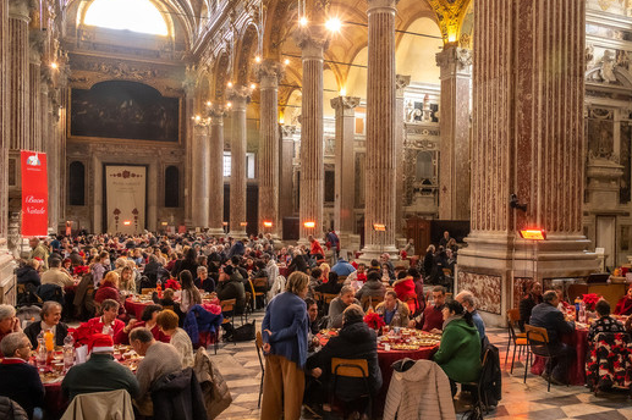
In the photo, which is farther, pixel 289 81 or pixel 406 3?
pixel 289 81

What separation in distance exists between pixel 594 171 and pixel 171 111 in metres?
25.9

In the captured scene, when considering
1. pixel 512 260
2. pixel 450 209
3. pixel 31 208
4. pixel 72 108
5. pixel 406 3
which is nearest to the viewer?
pixel 512 260

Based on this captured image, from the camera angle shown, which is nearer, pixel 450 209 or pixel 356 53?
pixel 450 209

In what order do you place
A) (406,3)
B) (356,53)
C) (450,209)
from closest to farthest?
(450,209) → (406,3) → (356,53)

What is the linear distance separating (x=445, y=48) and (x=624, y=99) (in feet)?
18.8

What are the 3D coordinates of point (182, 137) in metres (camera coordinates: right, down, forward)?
(-8.05, -4.40, 36.02)

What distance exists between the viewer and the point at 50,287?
920 cm

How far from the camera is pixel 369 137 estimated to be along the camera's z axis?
1427cm

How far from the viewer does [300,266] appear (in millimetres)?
11825

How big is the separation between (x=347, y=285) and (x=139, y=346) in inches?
125

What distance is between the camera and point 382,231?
46.4 feet

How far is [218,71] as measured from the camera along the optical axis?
29.9 meters

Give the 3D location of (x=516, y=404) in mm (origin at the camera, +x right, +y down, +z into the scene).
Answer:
(1938, 1884, 5641)

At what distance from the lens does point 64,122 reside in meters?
32.1

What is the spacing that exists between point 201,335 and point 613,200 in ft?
44.7

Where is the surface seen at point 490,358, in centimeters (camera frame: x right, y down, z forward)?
(154, 131, 514)

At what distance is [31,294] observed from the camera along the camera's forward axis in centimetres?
907

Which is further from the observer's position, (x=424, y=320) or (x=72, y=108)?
(x=72, y=108)

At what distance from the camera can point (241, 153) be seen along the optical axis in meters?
25.9

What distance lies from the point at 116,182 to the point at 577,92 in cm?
3010

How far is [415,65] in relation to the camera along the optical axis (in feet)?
86.1

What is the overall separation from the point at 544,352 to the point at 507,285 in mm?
2356
